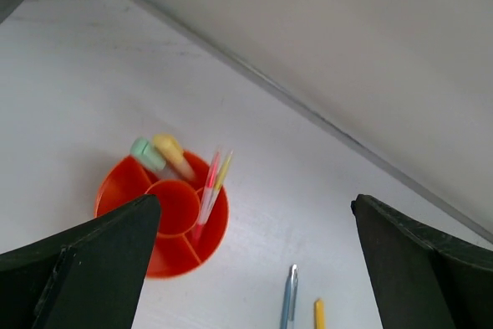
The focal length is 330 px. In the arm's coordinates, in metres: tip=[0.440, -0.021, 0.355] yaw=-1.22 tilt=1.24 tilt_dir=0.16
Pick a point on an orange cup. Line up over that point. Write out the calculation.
Orange cup: at (175, 257)
Going straight down, the gripper lands at: (143, 245)
Gap right in the image ≈ 0.028 m
Gap up in the image ≈ -0.017 m
Image right, in the arm's axes = (cos(yaw), sin(yaw)) = (cos(-1.22), sin(-1.22)) = (0.344, -0.939)
Image up, in the arm's axes = (-sin(yaw), cos(yaw)) = (0.939, 0.344)
Move = gap right × image right + gap up × image up = 0.028 × (0.344, -0.939) + (-0.017) × (0.939, 0.344) = (-0.006, -0.032) m
Target = tip + move = (0.440, -0.021) + (-0.006, -0.032) = (0.434, -0.053) m
Distance to move = √((-0.006)² + (-0.032)²) = 0.033 m
Lined up already (within 0.02 m)? 0.033 ≥ 0.02, so no
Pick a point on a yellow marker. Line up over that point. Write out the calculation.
Yellow marker: at (165, 144)
Going straight down, the gripper lands at: (143, 245)
Gap right in the image ≈ -0.008 m, ignoring height (the point only appears right of the landing spot because of the viewpoint)
Gap up in the image ≈ 0.095 m
Image right, in the arm's axes = (cos(yaw), sin(yaw)) = (cos(-1.22), sin(-1.22)) = (0.344, -0.939)
Image up, in the arm's axes = (-sin(yaw), cos(yaw)) = (0.939, 0.344)
Move = gap right × image right + gap up × image up = -0.008 × (0.344, -0.939) + 0.095 × (0.939, 0.344) = (0.086, 0.040) m
Target = tip + move = (0.440, -0.021) + (0.086, 0.040) = (0.526, 0.019) m
Distance to move = √(0.086² + 0.040²) = 0.095 m
Lined up already (within 0.02 m)? 0.095 ≥ 0.02, so no
